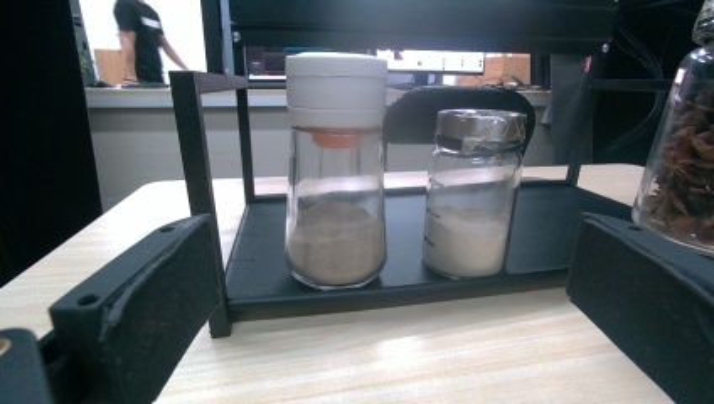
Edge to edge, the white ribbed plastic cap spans 0.042 m.
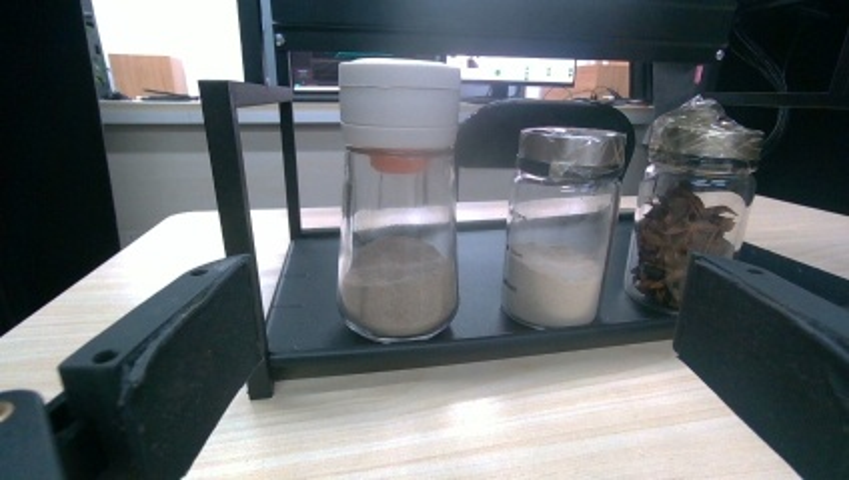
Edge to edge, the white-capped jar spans 0.065 m.
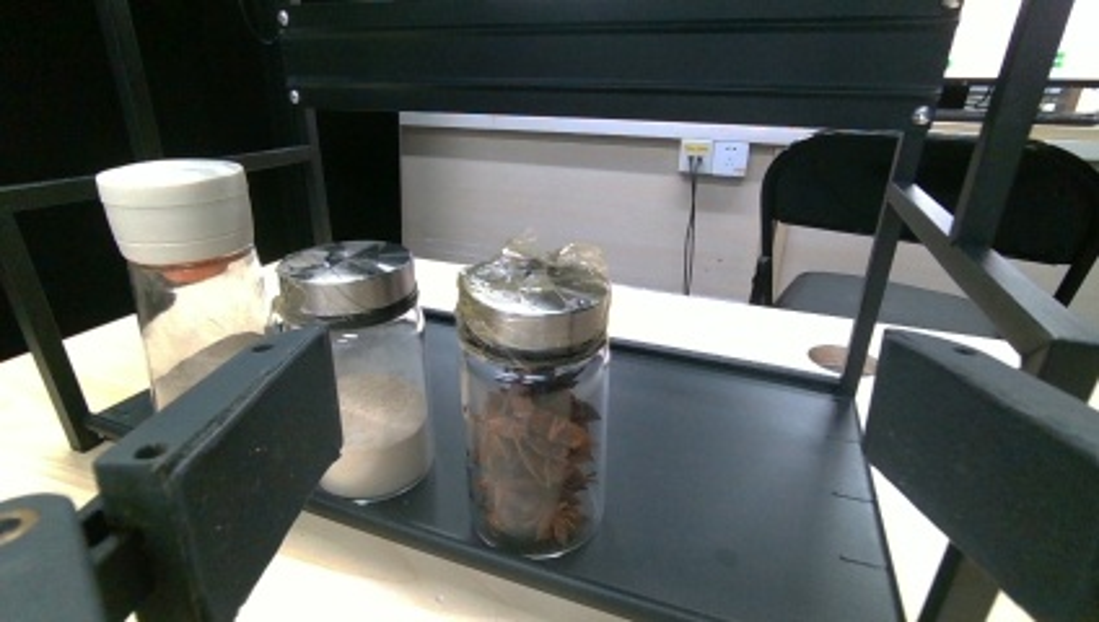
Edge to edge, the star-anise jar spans 0.063 m.
